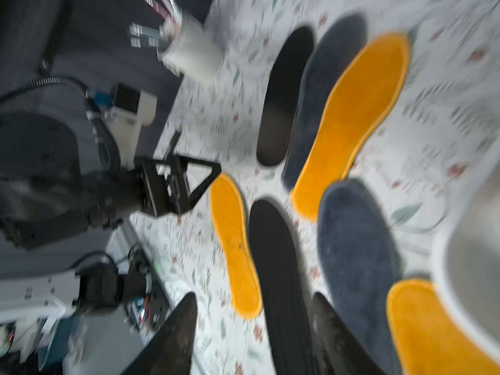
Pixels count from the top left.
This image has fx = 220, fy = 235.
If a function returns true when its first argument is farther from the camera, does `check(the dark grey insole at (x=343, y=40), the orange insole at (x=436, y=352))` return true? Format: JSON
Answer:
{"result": "yes"}
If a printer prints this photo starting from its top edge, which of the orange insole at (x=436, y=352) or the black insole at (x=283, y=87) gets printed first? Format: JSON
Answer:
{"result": "the black insole"}
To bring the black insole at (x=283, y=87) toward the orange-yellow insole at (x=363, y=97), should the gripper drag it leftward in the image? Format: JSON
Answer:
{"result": "no"}
